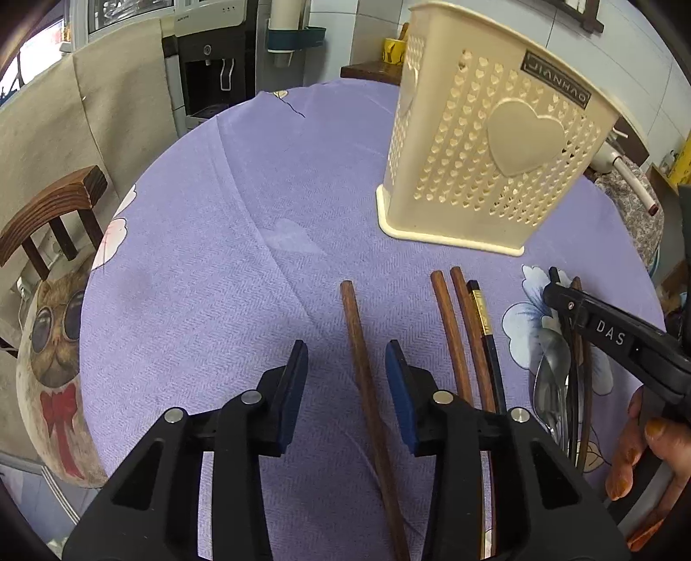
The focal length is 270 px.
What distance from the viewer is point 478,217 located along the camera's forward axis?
166 mm

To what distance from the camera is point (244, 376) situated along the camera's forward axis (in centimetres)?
12.0

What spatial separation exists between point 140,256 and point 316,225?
0.445 ft

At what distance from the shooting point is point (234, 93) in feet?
1.855

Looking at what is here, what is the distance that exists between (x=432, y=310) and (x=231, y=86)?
77.9cm

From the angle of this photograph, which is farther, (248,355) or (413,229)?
(413,229)

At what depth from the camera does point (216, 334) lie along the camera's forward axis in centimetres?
13.0

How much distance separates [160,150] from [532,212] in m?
1.009

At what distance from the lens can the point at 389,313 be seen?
0.150 metres

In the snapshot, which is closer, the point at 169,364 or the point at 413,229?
the point at 169,364

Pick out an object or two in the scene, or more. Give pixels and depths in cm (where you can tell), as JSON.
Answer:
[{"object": "cream perforated utensil holder", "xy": [484, 160], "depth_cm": 12.7}, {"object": "cat-print cushion", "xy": [56, 345]}, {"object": "brown chopstick", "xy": [367, 380], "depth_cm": 12.4}, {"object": "wooden chair", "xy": [52, 220]}, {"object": "purple tablecloth", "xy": [225, 242], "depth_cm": 16.6}]

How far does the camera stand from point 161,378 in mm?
111

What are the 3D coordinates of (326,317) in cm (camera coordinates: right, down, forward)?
(-1.0, 2.1, 14.4)

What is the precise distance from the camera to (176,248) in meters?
0.159

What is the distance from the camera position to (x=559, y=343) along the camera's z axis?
0.126 metres

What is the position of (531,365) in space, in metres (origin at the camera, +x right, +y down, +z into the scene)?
(0.123, 0.057, 0.137)

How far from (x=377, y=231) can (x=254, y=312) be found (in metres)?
0.101

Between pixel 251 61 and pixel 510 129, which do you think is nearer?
pixel 510 129
